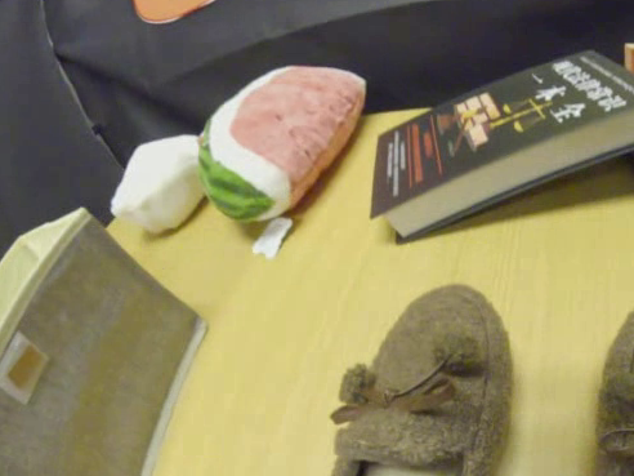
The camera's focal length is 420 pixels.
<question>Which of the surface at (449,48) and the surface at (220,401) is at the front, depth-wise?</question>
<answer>The surface at (220,401).</answer>
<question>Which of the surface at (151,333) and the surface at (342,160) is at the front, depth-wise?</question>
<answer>The surface at (151,333).</answer>
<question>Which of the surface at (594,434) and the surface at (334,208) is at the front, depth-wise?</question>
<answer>The surface at (594,434).</answer>
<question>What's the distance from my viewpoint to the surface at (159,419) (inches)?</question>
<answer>Approximately 12.4 inches.</answer>
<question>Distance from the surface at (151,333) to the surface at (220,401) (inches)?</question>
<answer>Approximately 3.8 inches.</answer>
